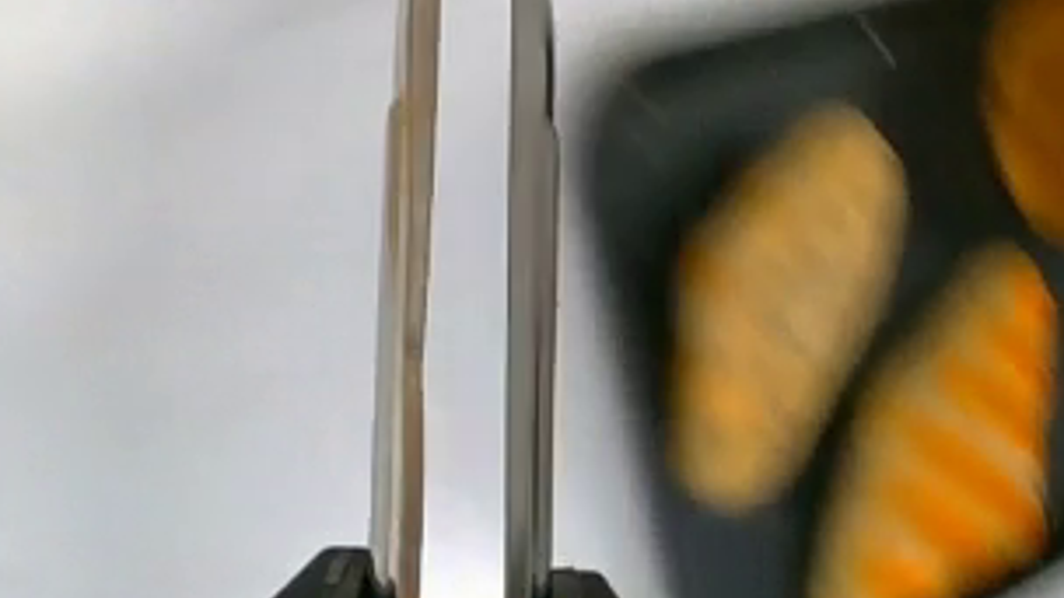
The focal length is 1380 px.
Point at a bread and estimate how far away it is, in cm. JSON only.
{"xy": [936, 515], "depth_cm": 47.6}
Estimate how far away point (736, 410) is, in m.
0.436
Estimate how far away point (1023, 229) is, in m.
0.537
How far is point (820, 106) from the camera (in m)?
0.479
